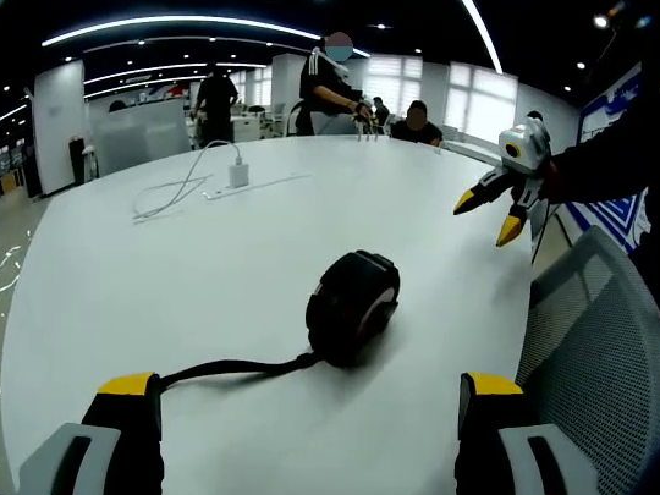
Which is the more distant of pixel (411, 331) and pixel (290, 73)?
[1] pixel (290, 73)
[2] pixel (411, 331)
1
Determine the distance from pixel (471, 311) to pixel (436, 273).
[1] 42.2 cm
[2] 24.0 cm
[3] 7.8 cm
[4] 13.7 cm
3
Tell me how far into the scene pixel (216, 269) sits, measured from the camera.
[1] 29.9 cm
[2] 59.6 cm
1
What distance separates pixel (436, 273) from the camera?
[1] 6.1 cm
[2] 10.7 cm
[3] 33.7 cm
[4] 19.0 cm
3
Depth estimate for pixel (471, 311), please.
[1] 48.7 cm
[2] 27.5 cm
[3] 15.5 cm
[4] 8.8 cm
2
What distance separates pixel (278, 59) from the camera?
[1] 931.7 cm
[2] 1768.9 cm
[3] 490.7 cm
3
How far is it from pixel (411, 331) over to pixel (290, 73)?
[1] 639.5 cm
[2] 2511.8 cm
[3] 322.6 cm
[4] 1267.4 cm
1
